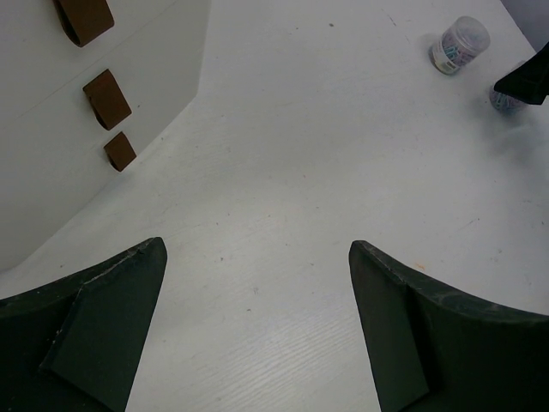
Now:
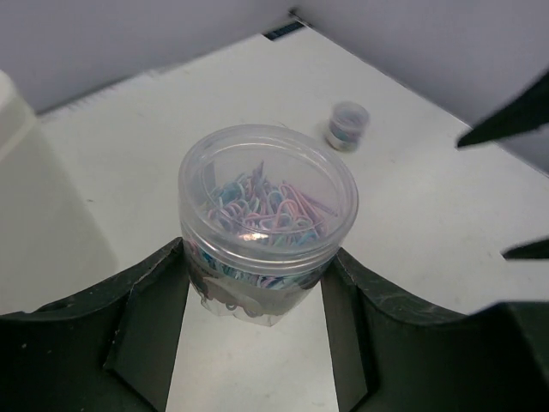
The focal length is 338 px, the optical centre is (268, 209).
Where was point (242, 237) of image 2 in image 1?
moved
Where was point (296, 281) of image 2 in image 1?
moved
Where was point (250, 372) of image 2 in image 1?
[303, 239]
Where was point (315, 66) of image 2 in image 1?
out of view
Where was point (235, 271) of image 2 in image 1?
moved
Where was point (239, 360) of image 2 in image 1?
[295, 225]
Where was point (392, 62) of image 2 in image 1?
out of view
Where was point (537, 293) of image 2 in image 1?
out of view
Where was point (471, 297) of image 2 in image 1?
[513, 252]
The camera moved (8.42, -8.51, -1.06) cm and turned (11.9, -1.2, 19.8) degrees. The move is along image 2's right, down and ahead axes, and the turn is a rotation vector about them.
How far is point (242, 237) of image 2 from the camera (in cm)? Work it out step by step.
Match in image 1: it moved, so can't triangulate
Depth by eye ≈ 9.6 cm
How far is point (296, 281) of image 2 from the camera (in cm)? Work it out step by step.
Match in image 1: it moved, so can't triangulate
Depth by eye ≈ 10.4 cm
